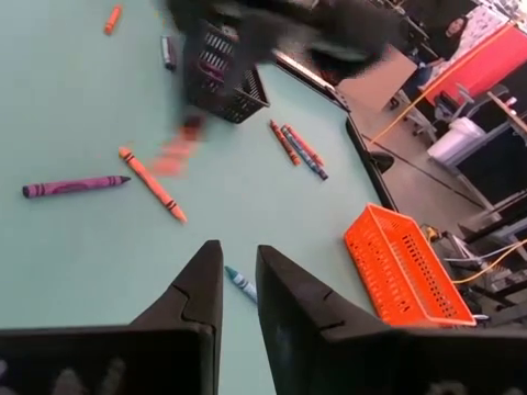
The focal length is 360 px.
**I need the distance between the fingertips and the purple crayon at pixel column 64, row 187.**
204 millimetres

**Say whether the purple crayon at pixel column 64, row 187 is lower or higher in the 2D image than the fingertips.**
higher

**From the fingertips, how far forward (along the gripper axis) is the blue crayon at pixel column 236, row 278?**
169 millimetres

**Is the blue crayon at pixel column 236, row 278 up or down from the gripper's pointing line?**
down

